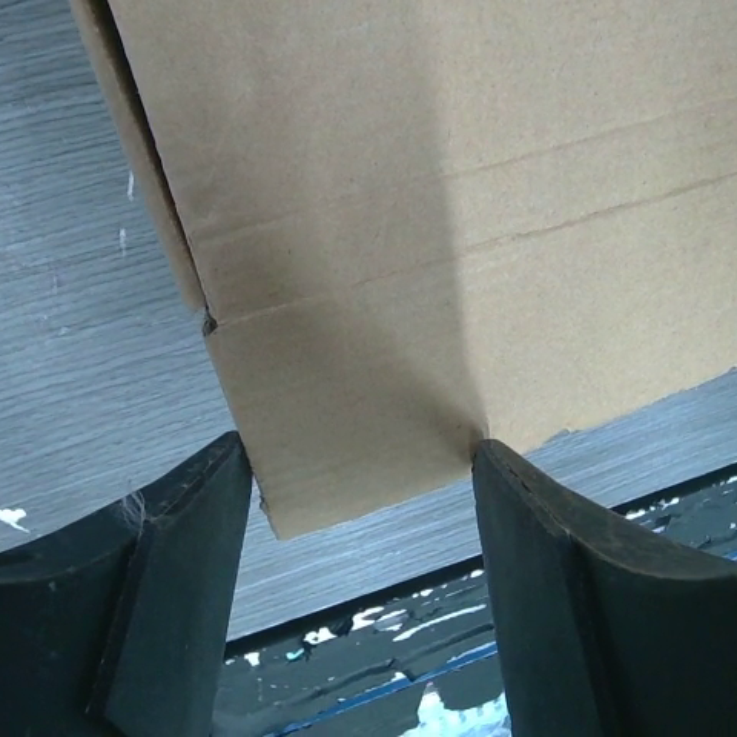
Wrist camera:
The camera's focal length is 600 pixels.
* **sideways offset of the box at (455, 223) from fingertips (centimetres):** right by 2
